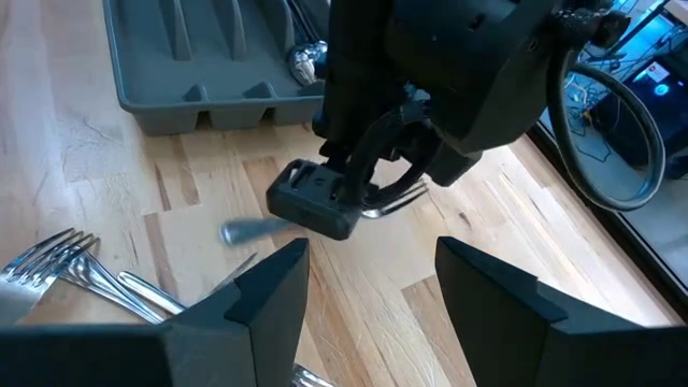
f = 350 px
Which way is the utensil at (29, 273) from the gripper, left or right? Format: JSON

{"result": "left"}

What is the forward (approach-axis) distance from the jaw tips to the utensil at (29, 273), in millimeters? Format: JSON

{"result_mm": 91}

